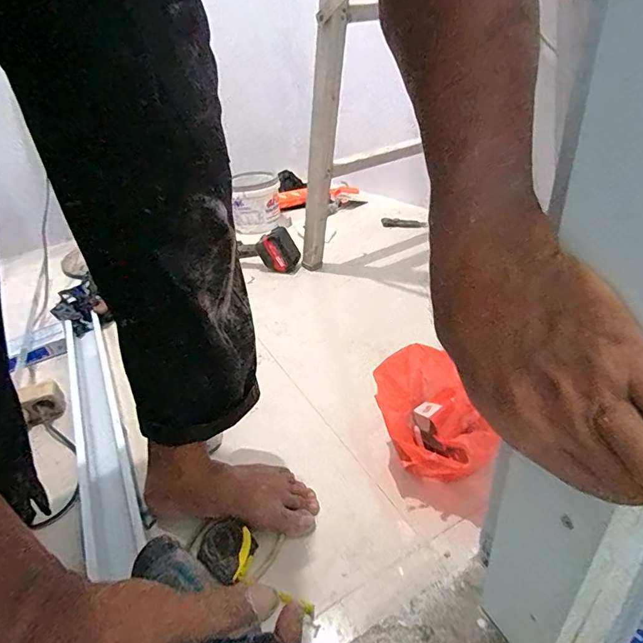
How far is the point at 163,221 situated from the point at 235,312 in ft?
0.53

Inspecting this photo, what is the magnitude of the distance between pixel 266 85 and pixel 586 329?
6.759 feet

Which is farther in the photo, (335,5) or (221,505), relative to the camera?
(335,5)

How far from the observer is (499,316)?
0.23m

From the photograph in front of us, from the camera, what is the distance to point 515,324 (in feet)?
0.73

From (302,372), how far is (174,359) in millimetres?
415

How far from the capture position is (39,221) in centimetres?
130.9

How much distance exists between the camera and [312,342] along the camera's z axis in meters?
1.02

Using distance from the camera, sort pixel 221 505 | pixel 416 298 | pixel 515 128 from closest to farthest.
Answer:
pixel 515 128
pixel 221 505
pixel 416 298

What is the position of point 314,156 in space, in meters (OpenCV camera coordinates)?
(-0.017, -0.411, 1.112)

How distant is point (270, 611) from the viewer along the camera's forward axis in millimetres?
267

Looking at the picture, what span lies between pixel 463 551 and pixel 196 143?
577mm

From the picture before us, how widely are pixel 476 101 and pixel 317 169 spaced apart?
938 mm

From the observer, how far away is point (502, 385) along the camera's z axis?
234mm

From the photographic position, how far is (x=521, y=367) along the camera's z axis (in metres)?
0.23

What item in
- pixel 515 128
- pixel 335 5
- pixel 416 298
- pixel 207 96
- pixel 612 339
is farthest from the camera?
pixel 416 298

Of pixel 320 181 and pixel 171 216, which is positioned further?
pixel 320 181

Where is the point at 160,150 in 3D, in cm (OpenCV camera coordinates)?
(-15.3, -16.3, 42.7)

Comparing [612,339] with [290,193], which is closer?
[612,339]

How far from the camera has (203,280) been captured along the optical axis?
487mm

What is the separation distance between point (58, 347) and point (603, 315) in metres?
1.12

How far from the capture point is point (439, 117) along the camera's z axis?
9.99 inches

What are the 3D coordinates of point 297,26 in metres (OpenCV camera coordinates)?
(-0.096, -1.201, 1.823)
